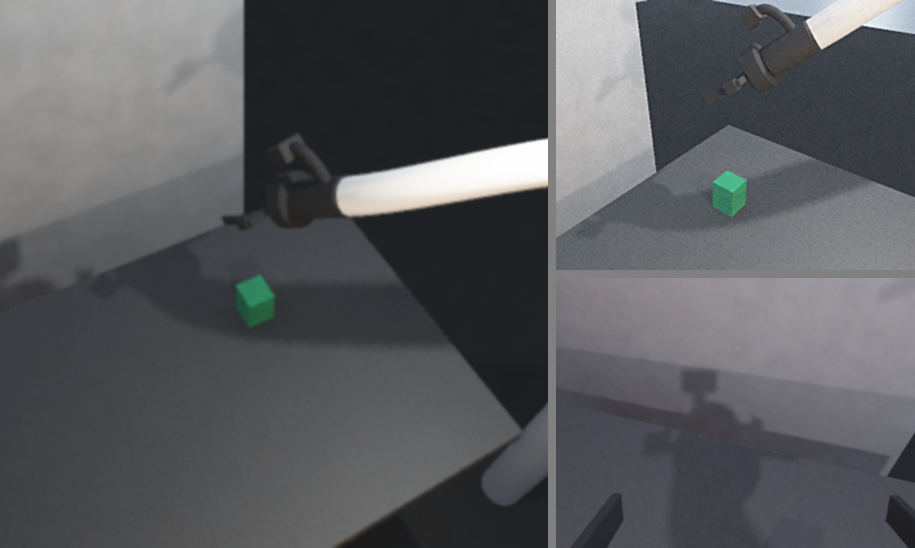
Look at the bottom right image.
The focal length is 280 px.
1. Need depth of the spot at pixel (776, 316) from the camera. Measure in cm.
59.3cm
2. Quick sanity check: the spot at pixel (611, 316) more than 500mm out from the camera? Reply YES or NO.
YES
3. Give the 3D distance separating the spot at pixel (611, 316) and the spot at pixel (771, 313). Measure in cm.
44.4cm
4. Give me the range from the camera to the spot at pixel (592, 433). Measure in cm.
42.5cm
